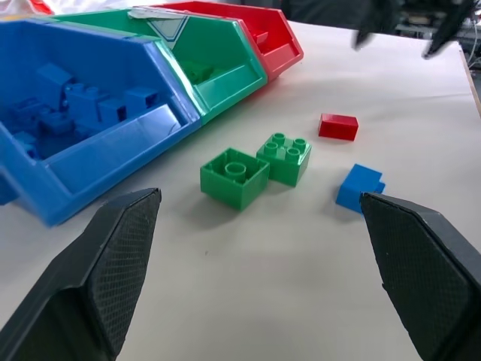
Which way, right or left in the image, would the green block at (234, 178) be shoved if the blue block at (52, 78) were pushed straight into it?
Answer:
right
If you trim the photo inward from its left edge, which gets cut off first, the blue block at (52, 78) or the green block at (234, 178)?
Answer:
the blue block
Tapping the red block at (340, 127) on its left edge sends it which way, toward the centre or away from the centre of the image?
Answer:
away from the centre
